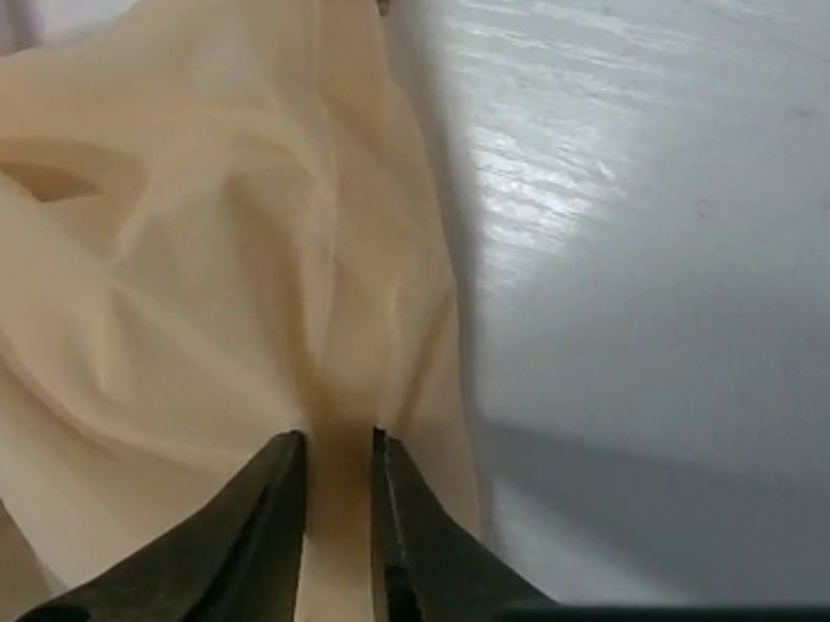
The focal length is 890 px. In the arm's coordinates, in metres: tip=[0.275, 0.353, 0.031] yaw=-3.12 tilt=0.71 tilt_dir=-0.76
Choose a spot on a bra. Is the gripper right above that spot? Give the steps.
Bra: pixel (148, 263)
Spot straight below the gripper: (337, 456)
Gap right in the image ≈ -0.033 m
Gap up in the image ≈ 0.030 m
Image right, in the arm's axes = (cos(yaw), sin(yaw)) = (cos(-3.12), sin(-3.12)) = (-1.000, -0.022)
Image up, in the arm's axes = (-sin(yaw), cos(yaw)) = (0.022, -1.000)
Move = gap right × image right + gap up × image up = -0.033 × (-1.000, -0.022) + 0.030 × (0.022, -1.000) = (0.034, -0.029) m
Target = tip + move = (0.275, 0.353) + (0.034, -0.029) = (0.309, 0.324) m
Length of the move = √(0.034² + (-0.029)²) = 0.045 m
Lined up (within 0.02 m)? 0.045 ≥ 0.02, so no
